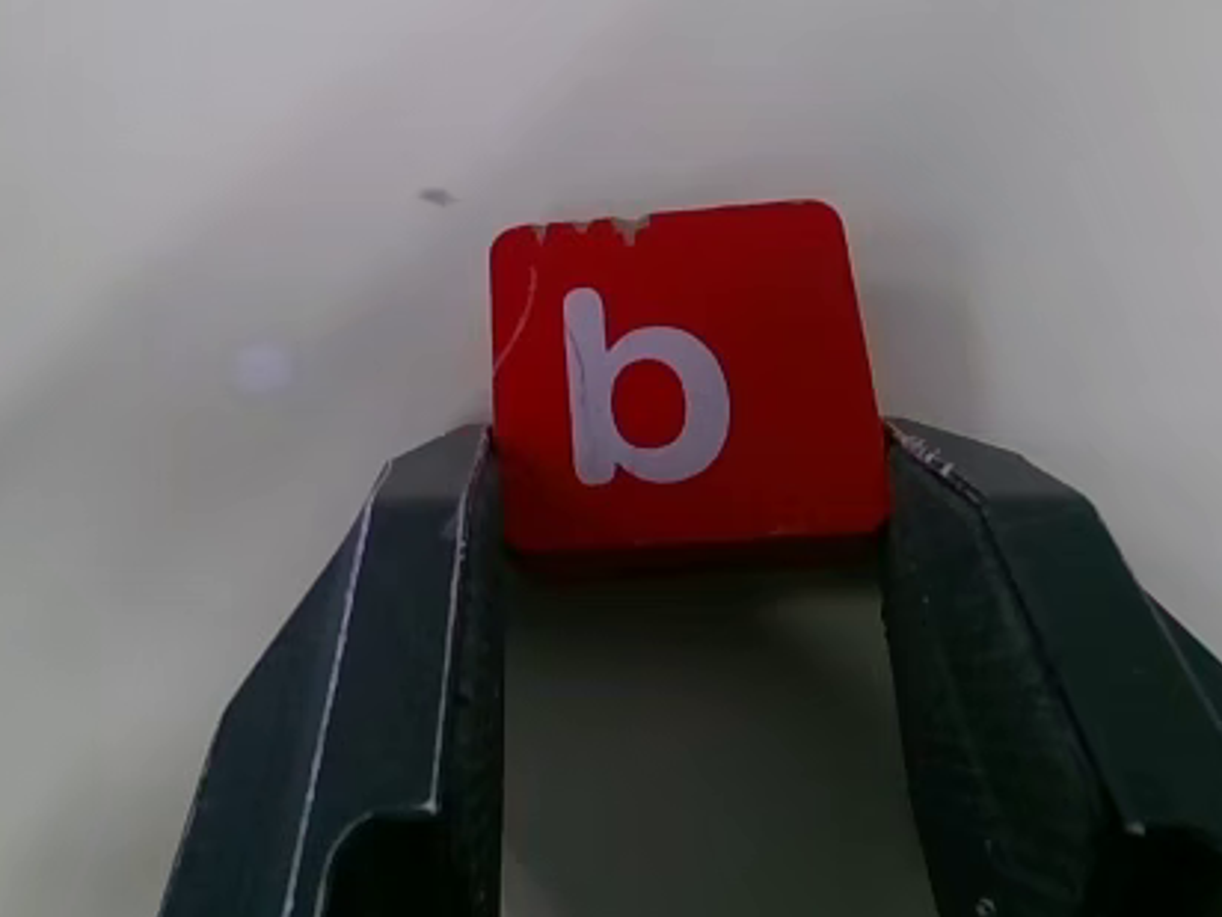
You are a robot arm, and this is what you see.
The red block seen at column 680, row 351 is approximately 3.0 cm in width.
